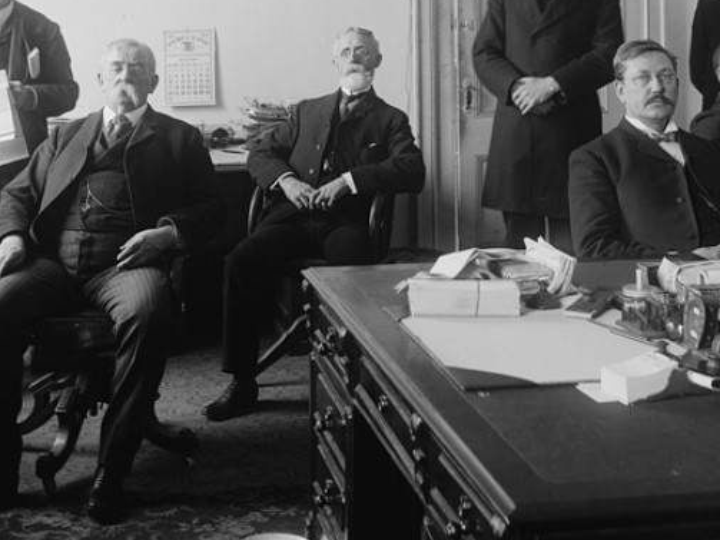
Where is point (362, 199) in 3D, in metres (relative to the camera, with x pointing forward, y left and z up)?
(3.93, -0.01, 0.23)

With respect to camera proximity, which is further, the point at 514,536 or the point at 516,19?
the point at 516,19

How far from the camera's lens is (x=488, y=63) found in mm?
4236

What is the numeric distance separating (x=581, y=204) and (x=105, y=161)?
4.23 ft

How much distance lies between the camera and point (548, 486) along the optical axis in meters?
1.20

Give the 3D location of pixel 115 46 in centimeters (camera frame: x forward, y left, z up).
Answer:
(323, 67, 61)

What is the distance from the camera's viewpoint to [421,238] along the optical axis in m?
4.93

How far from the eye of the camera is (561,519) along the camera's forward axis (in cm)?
117

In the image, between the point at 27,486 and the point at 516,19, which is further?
the point at 516,19

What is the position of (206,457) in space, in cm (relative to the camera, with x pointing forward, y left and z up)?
(326, 41, -50)

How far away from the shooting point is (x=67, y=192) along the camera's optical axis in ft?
10.6

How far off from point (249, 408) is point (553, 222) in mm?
1279

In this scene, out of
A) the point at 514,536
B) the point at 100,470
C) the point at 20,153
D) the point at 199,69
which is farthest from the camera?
the point at 199,69

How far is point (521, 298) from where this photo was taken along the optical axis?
198cm

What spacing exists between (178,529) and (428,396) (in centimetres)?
143

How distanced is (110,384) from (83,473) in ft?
0.82

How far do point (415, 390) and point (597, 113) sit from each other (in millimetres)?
2843

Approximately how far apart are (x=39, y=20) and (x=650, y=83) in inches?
76.9

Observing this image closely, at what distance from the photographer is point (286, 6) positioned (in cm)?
462

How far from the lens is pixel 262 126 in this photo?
15.0 ft

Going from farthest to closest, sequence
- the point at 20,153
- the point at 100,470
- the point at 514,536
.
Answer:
the point at 20,153
the point at 100,470
the point at 514,536

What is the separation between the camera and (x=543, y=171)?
413 centimetres

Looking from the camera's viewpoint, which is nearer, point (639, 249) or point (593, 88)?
point (639, 249)
